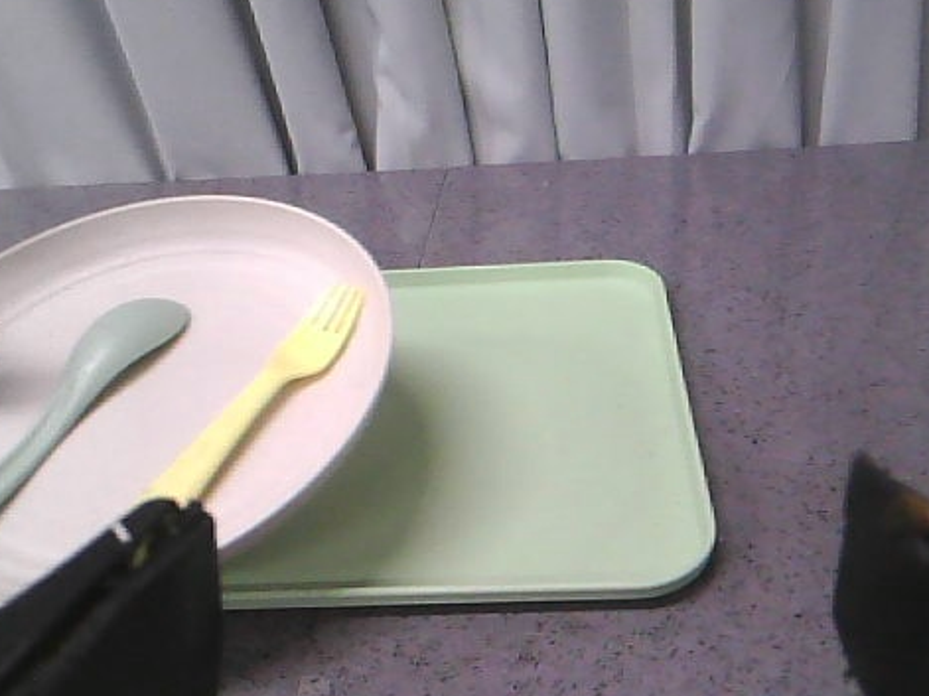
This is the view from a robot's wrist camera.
(1) After a 70 centimetres push forward along its pointing axis, is the end effector still shy of the grey-green spoon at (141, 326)? Return JSON.
Solution: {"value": false}
(2) Is the grey-green spoon on the gripper's right or left side? Return JSON.
Solution: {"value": "left"}
